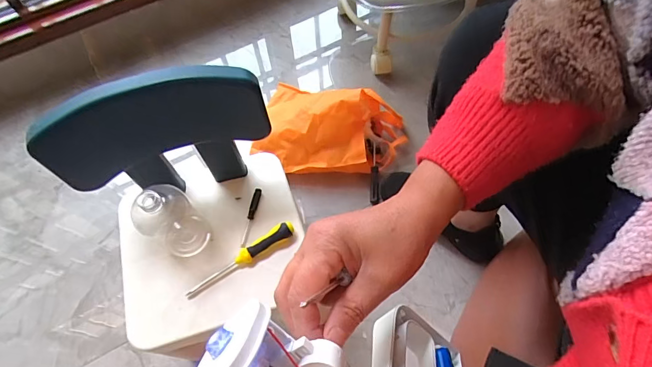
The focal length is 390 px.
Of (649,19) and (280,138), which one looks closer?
(649,19)

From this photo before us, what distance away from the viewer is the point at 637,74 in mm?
254

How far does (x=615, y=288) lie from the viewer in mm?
228

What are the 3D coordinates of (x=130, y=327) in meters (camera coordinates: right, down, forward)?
(-0.247, 0.182, 0.488)

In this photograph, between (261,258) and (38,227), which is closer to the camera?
(261,258)

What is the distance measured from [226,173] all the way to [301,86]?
1.378 m

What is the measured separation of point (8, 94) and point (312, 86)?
115.5 cm

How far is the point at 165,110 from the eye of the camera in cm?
43.3

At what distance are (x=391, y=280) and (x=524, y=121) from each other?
148mm

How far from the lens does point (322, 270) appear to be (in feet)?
0.776

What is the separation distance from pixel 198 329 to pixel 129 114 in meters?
0.273

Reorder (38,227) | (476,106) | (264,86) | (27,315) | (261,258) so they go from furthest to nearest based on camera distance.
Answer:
(264,86) → (38,227) → (27,315) → (261,258) → (476,106)

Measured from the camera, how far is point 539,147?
0.935 ft

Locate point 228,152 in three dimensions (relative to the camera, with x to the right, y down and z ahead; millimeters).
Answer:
(-132, -42, 526)

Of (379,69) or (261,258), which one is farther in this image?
(379,69)

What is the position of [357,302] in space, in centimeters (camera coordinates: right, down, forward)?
(2.0, 7.4, 24.2)

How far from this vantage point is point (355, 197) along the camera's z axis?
0.824m

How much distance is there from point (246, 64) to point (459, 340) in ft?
4.020

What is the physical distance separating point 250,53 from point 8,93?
71.1 centimetres

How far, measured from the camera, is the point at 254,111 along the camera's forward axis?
45.9cm

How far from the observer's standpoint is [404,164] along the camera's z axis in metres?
0.845

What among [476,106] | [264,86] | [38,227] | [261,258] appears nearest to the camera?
[476,106]

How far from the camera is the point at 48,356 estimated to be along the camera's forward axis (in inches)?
27.19
